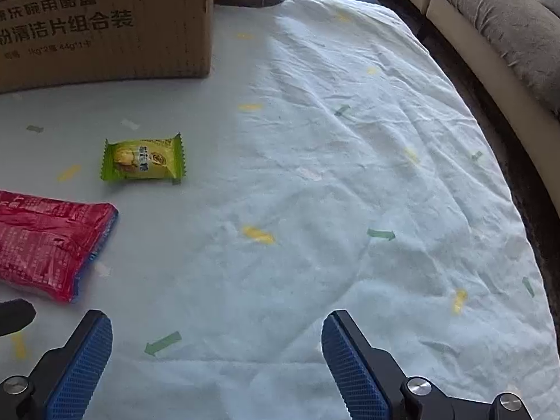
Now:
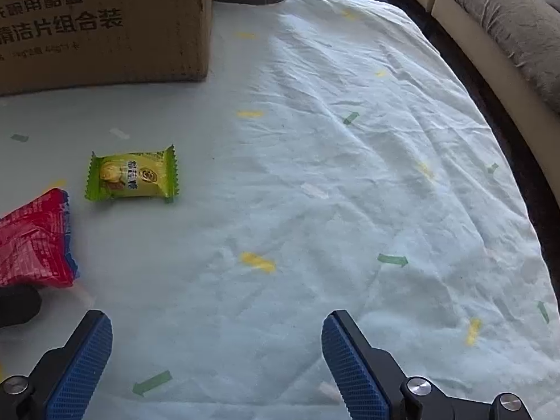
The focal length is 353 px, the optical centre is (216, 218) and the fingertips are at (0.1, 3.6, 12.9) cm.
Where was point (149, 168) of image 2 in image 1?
[158, 153]
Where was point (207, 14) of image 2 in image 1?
[209, 16]
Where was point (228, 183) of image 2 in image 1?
[230, 167]
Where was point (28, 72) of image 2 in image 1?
[42, 68]
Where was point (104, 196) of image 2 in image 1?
[118, 178]
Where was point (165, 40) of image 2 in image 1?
[172, 39]
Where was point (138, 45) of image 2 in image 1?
[147, 44]
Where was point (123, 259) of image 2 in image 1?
[138, 234]
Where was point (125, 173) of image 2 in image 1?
[137, 157]
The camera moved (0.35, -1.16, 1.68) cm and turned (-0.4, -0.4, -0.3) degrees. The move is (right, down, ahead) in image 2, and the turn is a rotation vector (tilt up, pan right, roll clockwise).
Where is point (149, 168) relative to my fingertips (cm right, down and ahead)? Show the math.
Match in image 1: (158, 153)
Lens distortion: small
Without the rotation = (158, 153) rotated by (0.4, 0.4, 0.3) degrees = (161, 150)
Disparity in y = 150 - 168 = -18 px
Pixels from centre = 150 - 218 = -68 px
Depth = (focal length * move down - pixels from centre * move ahead) / disparity = (353 * (-1.16) - (-68) * 1.68) / (-18) = (-409.48 - (-114.24)) / (-18) = -295.24 / (-18) = 16.4 cm
Right of the camera = (x - centre x) * depth / focal length = (149 - 216) * 16.4 / 353 = -3.1 cm
Down from the camera = (y - centre y) * depth / focal length = (168 - 218) * 16.4 / 353 = -2.3 cm
Offset = (right, down, depth) - fingertips = (-3.1, -2.3, 16.4) - (0.1, 3.6, 12.9) = (-3.2, -5.9, 3.5) cm
Between the fingers? no
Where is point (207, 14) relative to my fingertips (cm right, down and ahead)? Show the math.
Match in image 1: (209, 16)
Lens distortion: too large to triangulate
Depth ≈ 17.9 cm
Right of the camera ≈ -0.6 cm
Down from the camera ≈ -11.8 cm
Offset = (right, down, depth) - fingertips = (-0.6, -11.8, 17.9) - (0.1, 3.6, 12.9) = (-0.7, -15.4, 5.0) cm
Between the fingers? no
